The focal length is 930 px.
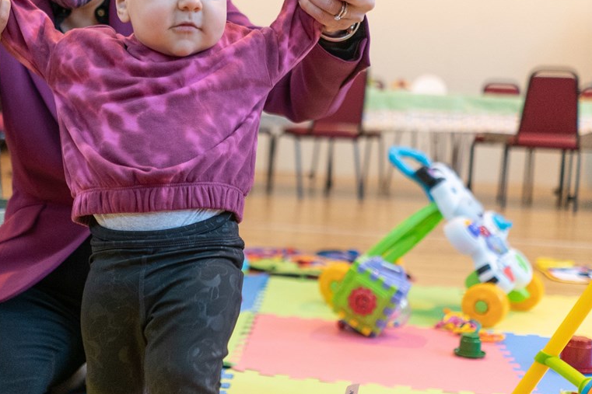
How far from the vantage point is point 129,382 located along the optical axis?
111 cm

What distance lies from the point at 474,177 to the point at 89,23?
721cm

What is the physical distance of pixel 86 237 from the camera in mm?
1552

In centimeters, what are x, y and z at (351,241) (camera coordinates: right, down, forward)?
(23, 19, 399)

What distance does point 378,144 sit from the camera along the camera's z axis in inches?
330

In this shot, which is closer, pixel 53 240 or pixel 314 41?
pixel 314 41

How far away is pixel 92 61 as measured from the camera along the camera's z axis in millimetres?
1138

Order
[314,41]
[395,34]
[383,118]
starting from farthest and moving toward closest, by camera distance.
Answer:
[395,34], [383,118], [314,41]

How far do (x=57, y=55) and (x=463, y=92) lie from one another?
752 centimetres

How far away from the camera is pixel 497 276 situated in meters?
2.64

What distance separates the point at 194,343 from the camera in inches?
40.4

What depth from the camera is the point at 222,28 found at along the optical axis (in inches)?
45.0

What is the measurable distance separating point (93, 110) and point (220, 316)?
30 centimetres

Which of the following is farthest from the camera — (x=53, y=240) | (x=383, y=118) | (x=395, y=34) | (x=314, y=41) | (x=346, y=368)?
(x=395, y=34)

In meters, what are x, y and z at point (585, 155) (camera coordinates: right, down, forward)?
(2.57, -0.38, 8.73)

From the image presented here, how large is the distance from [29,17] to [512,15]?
24.9ft

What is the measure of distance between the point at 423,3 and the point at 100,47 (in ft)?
24.4

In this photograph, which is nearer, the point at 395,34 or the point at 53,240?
the point at 53,240

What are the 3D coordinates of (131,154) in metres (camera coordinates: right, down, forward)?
(-0.20, -0.05, 1.09)

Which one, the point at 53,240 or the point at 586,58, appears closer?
the point at 53,240

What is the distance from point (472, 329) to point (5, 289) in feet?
4.29

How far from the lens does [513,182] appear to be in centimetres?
871

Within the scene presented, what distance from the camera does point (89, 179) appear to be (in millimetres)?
1104
